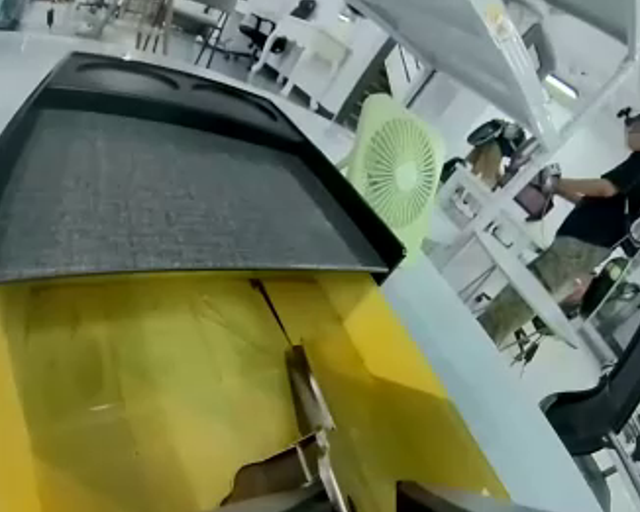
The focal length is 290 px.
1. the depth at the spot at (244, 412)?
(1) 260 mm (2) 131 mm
(2) 131 mm
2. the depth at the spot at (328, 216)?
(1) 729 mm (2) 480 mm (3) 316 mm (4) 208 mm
(4) 208 mm
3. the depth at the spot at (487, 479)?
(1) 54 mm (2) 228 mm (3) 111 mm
(3) 111 mm
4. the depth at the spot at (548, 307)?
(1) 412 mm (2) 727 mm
(2) 727 mm
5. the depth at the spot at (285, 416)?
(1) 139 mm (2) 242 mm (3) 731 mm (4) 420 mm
(1) 139 mm
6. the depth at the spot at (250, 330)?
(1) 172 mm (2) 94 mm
(1) 172 mm
